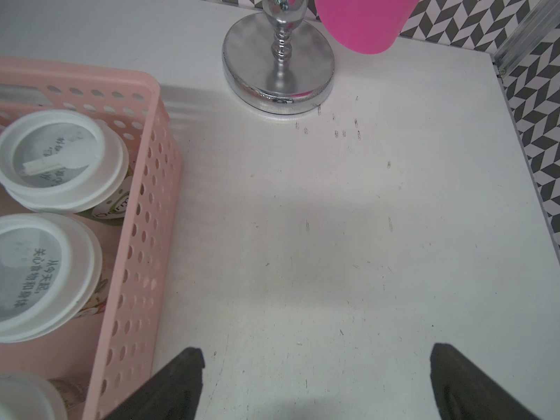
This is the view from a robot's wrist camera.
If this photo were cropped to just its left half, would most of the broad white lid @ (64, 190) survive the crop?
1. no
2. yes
2

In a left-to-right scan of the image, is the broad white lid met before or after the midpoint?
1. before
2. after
1

